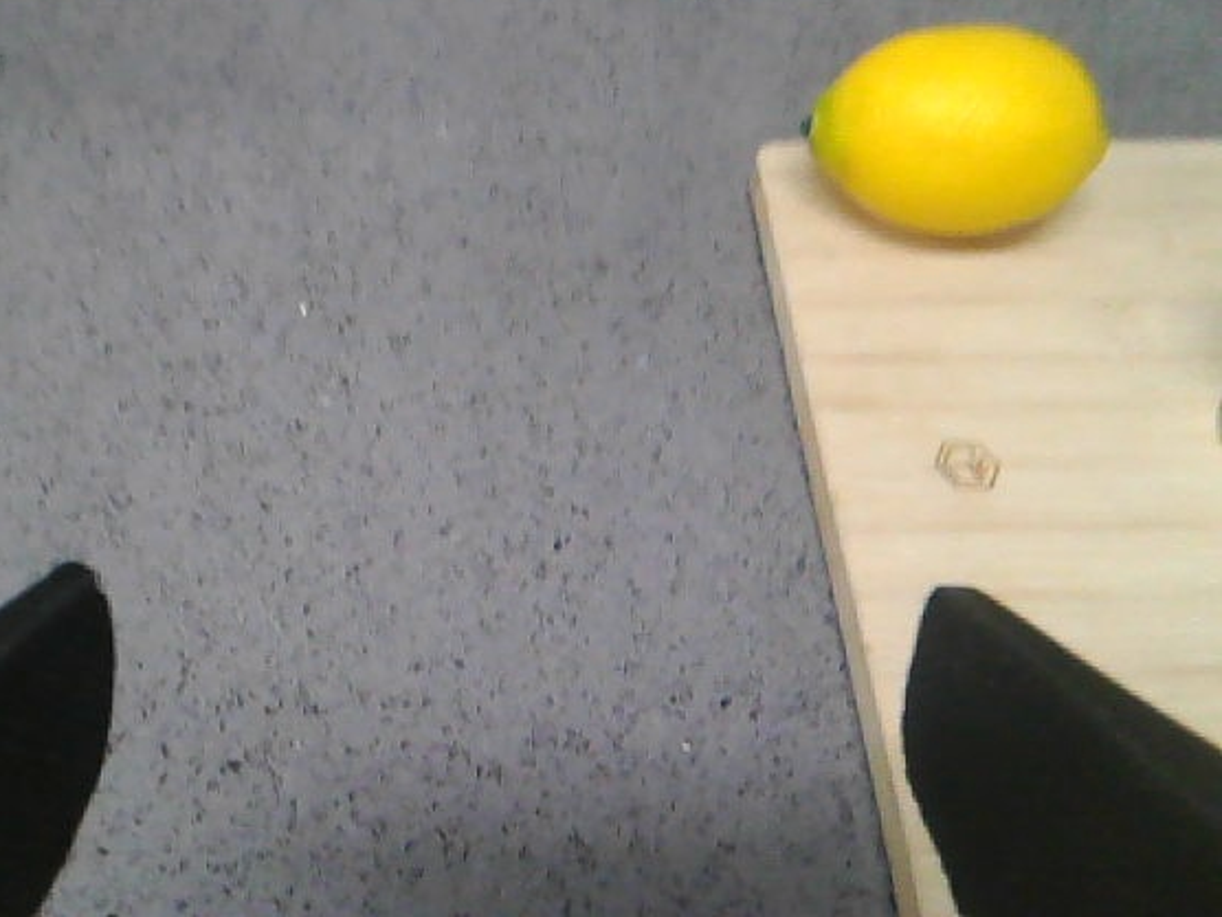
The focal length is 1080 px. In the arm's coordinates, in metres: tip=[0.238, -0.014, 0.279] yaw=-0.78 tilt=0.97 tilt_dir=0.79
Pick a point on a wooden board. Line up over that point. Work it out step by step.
Wooden board: at (1009, 399)
Going straight down, the gripper lands at: (493, 902)
Gap right in the picture ≈ 0.149 m
Gap up in the picture ≈ 0.134 m
Picture right, in the arm's axes = (cos(yaw), sin(yaw)) = (cos(-0.78), sin(-0.78)) = (0.711, -0.703)
Picture up, in the arm's axes = (-sin(yaw), cos(yaw)) = (0.703, 0.711)
Move = gap right * picture right + gap up * picture up = 0.149 * (0.711, -0.703) + 0.134 * (0.703, 0.711) = (0.200, -0.009) m
New position = tip + move = (0.238, -0.014) + (0.200, -0.009) = (0.438, -0.023) m
Length of the move = sqrt(0.200^2 + (-0.009)^2) = 0.200 m
Lined up to begin with (within 0.02 m)? 0.200 >= 0.02, so no
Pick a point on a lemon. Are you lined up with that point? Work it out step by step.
Lemon: at (961, 130)
Going straight down, the gripper lands at: (493, 902)
Gap right in the picture ≈ 0.132 m
Gap up in the picture ≈ 0.197 m
Picture right, in the arm's axes = (cos(yaw), sin(yaw)) = (cos(-0.78), sin(-0.78)) = (0.711, -0.703)
Picture up, in the arm's axes = (-sin(yaw), cos(yaw)) = (0.703, 0.711)
Move = gap right * picture right + gap up * picture up = 0.132 * (0.711, -0.703) + 0.197 * (0.703, 0.711) = (0.232, 0.047) m
New position = tip + move = (0.238, -0.014) + (0.232, 0.047) = (0.470, 0.033) m
Length of the move = sqrt(0.232^2 + 0.047^2) = 0.237 m
Lined up (within 0.02 m)? 0.237 >= 0.02, so no
